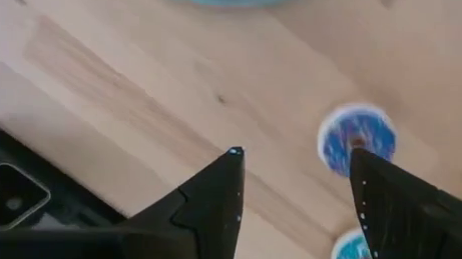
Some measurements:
Query: If the gripper moves 20 centimetres in the direction it points, is it still short of the tiny blue donut near <356, 140>, or not? (yes/no)
Result: no
Query: left shift needed to align gripper with the tiny blue donut near <356, 140>? (yes/no)
Result: no
